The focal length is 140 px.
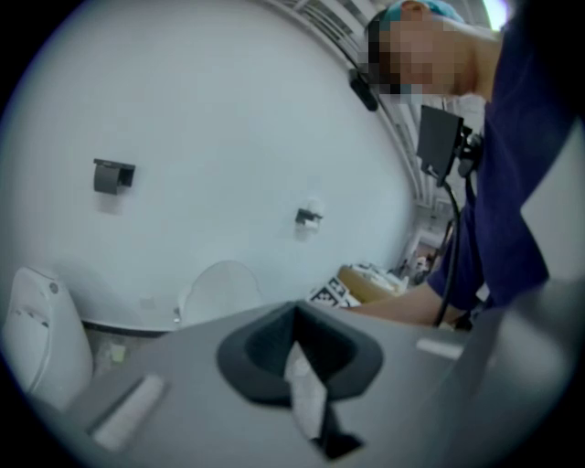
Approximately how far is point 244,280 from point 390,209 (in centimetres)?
240.3

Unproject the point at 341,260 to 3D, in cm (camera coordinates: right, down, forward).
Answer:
(55.0, 30.6, 149.3)

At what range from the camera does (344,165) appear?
1068 mm

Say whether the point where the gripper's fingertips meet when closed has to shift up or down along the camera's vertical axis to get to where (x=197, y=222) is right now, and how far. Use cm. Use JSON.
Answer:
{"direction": "up", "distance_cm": 10.6}

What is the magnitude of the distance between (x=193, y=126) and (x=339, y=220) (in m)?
1.250

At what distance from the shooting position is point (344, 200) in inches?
47.32

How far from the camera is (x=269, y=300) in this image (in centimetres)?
105.1

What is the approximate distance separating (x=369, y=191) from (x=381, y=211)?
0.563 metres

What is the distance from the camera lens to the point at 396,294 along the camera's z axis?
3.594 feet

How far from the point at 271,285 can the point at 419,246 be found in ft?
16.748

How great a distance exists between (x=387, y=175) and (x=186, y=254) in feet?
7.508

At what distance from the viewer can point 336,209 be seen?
1177 millimetres

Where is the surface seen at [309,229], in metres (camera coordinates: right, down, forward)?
(0.130, -0.024, 1.060)

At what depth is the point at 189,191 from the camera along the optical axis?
553mm

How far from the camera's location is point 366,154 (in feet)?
3.950

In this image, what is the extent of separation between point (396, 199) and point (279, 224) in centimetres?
228.4

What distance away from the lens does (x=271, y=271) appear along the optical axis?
976 millimetres

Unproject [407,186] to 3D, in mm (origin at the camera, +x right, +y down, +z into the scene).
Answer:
(2390, -963, 2318)

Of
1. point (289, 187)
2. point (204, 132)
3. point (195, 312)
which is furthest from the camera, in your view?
point (289, 187)

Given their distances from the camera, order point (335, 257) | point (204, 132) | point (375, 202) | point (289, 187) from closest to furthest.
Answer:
point (204, 132), point (289, 187), point (335, 257), point (375, 202)

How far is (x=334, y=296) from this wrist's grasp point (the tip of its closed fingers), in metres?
0.214

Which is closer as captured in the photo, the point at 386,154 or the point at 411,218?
the point at 386,154

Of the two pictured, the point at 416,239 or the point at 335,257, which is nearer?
the point at 335,257

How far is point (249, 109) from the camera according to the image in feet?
1.833

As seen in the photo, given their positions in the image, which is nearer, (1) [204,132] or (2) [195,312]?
(2) [195,312]

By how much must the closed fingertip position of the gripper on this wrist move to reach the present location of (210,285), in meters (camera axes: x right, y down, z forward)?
(-0.316, 0.145, 0.347)

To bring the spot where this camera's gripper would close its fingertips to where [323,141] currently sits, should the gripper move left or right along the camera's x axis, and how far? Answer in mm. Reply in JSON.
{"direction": "right", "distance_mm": 211}
